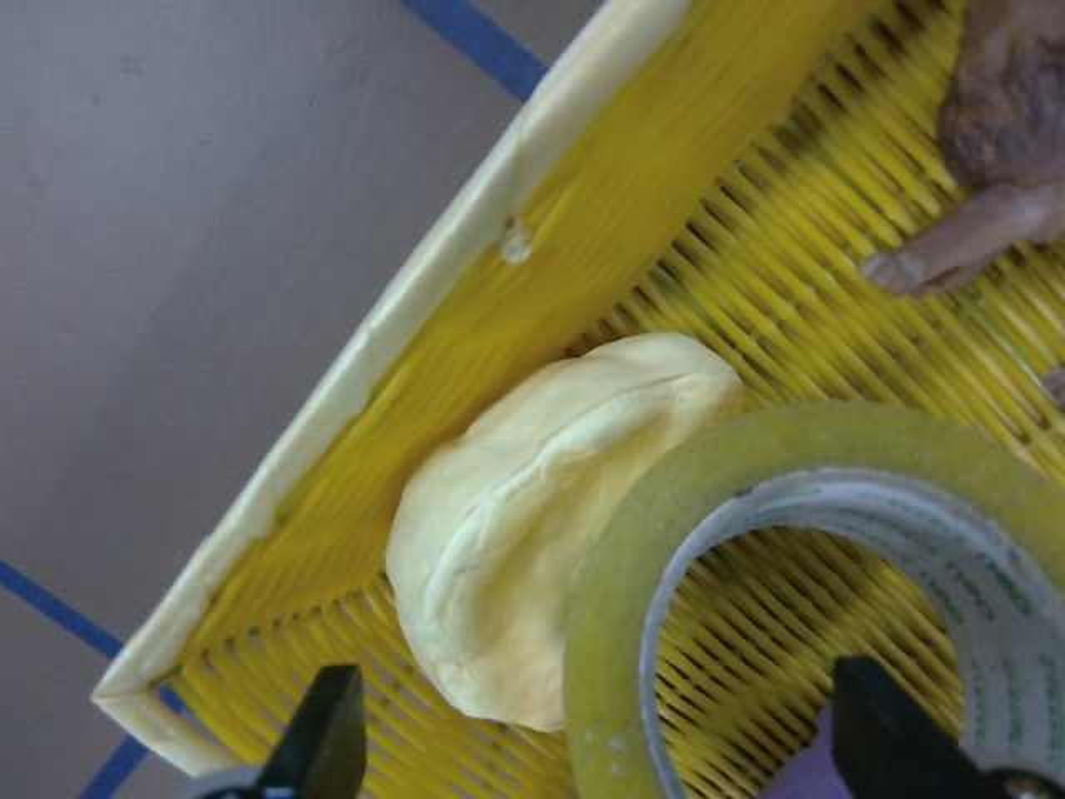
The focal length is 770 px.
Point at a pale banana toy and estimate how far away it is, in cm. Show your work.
Position in the image: (533, 533)
Edge pixels: (438, 690), (632, 337)
Size in the image = √((632 - 438)² + (690 - 337)²) = 403 px
Real size ≈ 9.5 cm
Depth = focal length · real size / size in the image = 770 · 9.5 / 403 = 18.2 cm
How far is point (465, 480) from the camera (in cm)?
16.0
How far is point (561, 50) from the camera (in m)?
0.180
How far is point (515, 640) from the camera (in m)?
0.183
